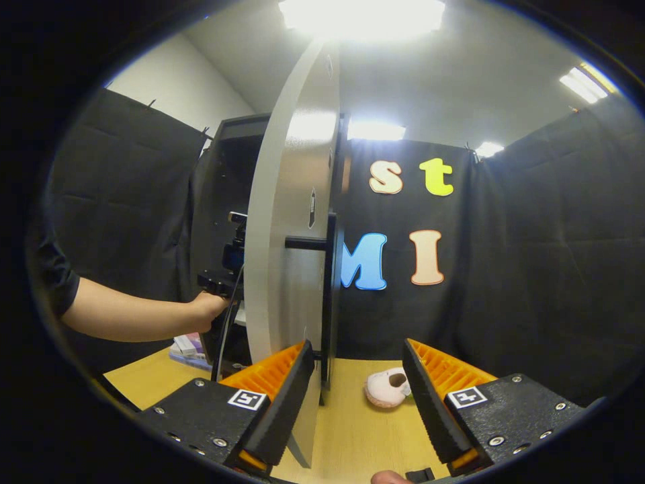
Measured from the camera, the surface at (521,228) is 593 mm away.
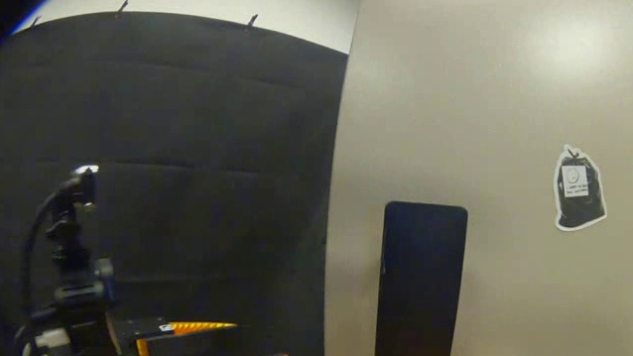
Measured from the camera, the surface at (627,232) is 92 mm away.
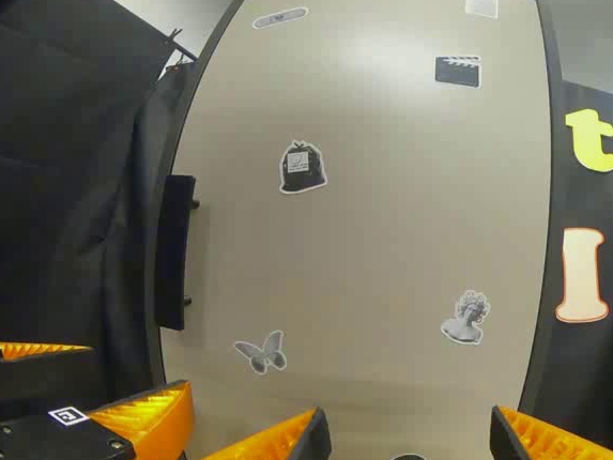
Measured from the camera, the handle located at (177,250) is 283 mm away.
